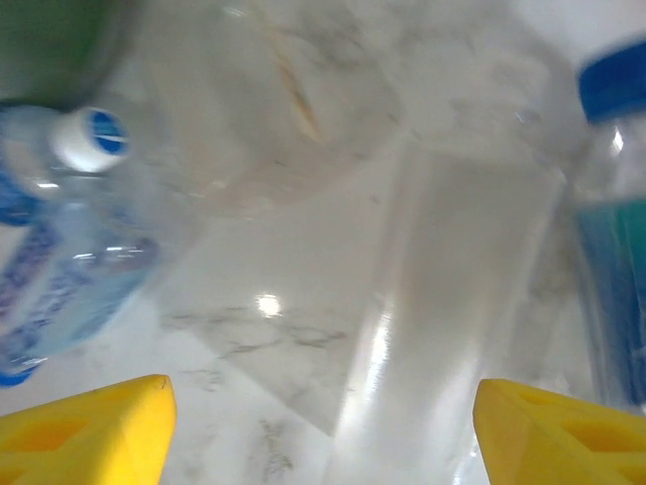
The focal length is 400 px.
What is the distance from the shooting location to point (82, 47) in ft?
0.732

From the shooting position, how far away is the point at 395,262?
201 mm

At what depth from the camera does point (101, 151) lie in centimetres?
20.9

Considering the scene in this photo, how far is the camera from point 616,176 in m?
0.165

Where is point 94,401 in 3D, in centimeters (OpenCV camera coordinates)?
(-4.4, 3.0, 7.6)

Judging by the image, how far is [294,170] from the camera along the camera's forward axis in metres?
0.213

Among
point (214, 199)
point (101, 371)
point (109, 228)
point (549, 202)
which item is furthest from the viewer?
point (101, 371)

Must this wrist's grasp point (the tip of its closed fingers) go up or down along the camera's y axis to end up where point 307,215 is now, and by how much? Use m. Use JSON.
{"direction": "up", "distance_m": 0.052}

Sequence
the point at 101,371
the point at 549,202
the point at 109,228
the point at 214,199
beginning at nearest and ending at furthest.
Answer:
the point at 549,202 → the point at 109,228 → the point at 214,199 → the point at 101,371

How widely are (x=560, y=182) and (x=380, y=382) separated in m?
0.130

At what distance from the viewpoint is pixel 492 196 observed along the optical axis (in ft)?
0.599

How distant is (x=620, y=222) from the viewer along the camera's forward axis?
16.7 cm

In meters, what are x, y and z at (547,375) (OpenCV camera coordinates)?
(0.105, 0.060, 0.184)

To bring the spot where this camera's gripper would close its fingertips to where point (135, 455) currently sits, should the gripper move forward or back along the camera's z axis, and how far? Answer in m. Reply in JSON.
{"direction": "back", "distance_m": 0.017}

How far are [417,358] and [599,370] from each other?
80 millimetres

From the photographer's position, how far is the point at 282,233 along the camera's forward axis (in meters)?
0.220

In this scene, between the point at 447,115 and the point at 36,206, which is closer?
the point at 447,115

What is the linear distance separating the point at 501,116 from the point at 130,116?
0.695 feet

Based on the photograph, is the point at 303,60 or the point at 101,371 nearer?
the point at 303,60

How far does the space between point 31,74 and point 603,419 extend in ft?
0.934

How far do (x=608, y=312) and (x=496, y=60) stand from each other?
0.122 metres

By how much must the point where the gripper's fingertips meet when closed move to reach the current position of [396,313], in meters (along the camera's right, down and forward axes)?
(0.037, -0.001, 0.111)

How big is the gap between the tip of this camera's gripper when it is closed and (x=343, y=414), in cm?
14.1

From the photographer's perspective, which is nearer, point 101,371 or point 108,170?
point 108,170

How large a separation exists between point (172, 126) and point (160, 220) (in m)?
0.057

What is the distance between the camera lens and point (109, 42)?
0.233 metres

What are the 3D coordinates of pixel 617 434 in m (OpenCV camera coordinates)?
(0.052, 0.033, 0.069)
